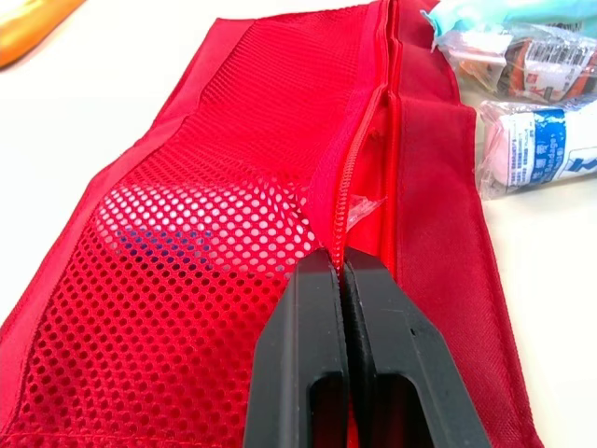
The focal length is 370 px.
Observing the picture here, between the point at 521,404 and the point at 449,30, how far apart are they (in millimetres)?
186

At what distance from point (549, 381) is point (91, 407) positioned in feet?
0.421

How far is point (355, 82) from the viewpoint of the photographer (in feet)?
0.606

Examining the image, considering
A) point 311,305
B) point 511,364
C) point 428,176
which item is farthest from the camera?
point 428,176

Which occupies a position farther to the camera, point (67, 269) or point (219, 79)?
point (219, 79)

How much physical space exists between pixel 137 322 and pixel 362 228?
7.9 centimetres

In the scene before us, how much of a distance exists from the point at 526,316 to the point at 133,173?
160mm

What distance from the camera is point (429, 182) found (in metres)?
0.147

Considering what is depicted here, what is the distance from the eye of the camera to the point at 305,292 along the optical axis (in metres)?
0.071

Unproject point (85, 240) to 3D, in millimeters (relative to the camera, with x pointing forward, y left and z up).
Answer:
(137, 80, -5)

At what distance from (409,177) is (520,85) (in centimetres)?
9.2

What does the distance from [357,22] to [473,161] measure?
130 millimetres

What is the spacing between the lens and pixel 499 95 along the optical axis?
189mm

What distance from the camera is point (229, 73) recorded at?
0.222 metres

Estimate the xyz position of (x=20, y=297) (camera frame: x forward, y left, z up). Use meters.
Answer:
(0.139, 0.107, -0.027)

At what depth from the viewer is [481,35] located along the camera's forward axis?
0.192 meters

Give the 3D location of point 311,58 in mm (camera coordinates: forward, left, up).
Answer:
(211, -7, 96)

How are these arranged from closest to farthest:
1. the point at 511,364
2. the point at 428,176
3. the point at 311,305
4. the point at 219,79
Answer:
the point at 311,305
the point at 511,364
the point at 428,176
the point at 219,79

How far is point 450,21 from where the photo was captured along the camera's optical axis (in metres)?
0.201

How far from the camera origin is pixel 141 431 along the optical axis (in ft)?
0.312

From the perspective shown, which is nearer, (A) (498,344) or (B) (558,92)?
(A) (498,344)

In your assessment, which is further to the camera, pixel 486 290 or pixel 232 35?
pixel 232 35

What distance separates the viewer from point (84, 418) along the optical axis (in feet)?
0.325
